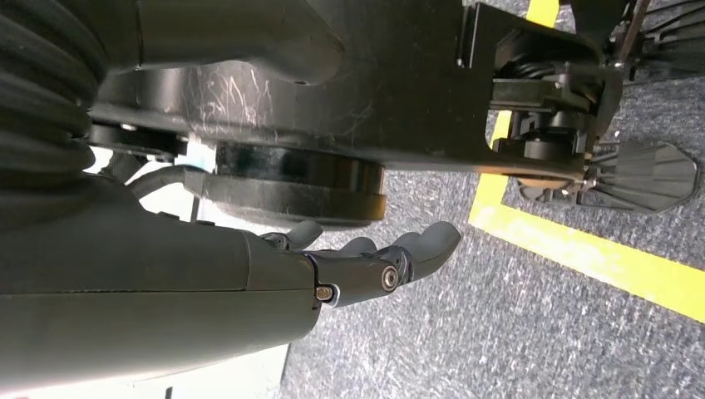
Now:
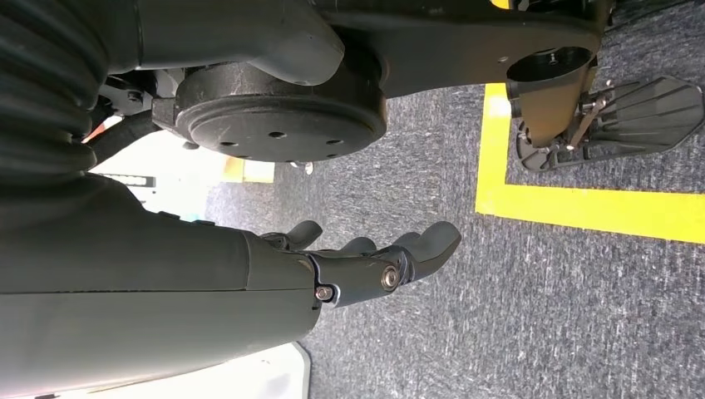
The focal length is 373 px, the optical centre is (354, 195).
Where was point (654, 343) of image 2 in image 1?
[597, 378]
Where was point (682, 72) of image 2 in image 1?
[685, 143]
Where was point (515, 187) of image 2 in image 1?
[509, 209]
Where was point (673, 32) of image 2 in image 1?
[688, 101]
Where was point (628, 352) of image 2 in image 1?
[574, 380]
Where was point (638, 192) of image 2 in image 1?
[618, 244]
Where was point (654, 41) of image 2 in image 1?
[669, 104]
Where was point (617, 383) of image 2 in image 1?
out of view
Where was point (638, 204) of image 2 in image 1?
[615, 255]
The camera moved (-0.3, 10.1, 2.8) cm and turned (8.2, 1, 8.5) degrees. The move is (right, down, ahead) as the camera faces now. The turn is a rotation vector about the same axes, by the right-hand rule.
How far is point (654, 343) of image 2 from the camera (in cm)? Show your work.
In image 1: (597, 378)
Lens distortion: small
Without the rotation = (597, 378) rotated by (-8.2, -1, -8.5) degrees = (636, 405)
Shift in y = 405 − 343 = 62 px
Pixels from centre = 405 − 195 = 210 px
Depth = (focal length × move down − pixels from centre × move ahead) ÷ shift = (373 × 10.1 − 210 × 2.8) ÷ 62 = (3767.3 − 588) ÷ 62 = 3179.3 ÷ 62 = 51.3 cm
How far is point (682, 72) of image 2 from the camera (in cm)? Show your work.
In image 1: (685, 143)
Lens distortion: small
Without the rotation = (685, 143) rotated by (-8.2, -1, -8.5) degrees = (661, 151)
Shift in y = 151 − 72 = 79 px
Pixels from centre = 151 − 195 = -44 px
Depth = (focal length × move down − pixels from centre × move ahead) ÷ shift = (373 × 10.1 − (-44) × 2.8) ÷ 79 = (3767.3 − (-123.2)) ÷ 79 = 3890.5 ÷ 79 = 49.2 cm
